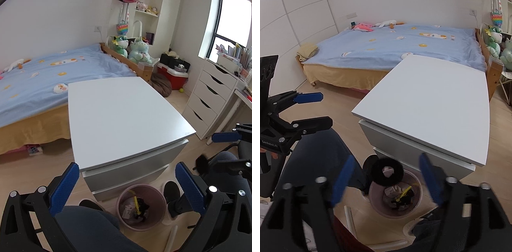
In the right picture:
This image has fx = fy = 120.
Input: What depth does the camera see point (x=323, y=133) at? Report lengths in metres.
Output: Depth: 0.278 metres.
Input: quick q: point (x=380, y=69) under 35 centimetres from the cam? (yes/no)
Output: no
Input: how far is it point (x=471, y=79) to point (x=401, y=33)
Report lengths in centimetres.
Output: Just about 108.4 centimetres.
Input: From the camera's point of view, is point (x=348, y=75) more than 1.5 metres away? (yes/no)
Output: no
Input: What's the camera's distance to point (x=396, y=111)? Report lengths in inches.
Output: Approximately 11.8 inches.
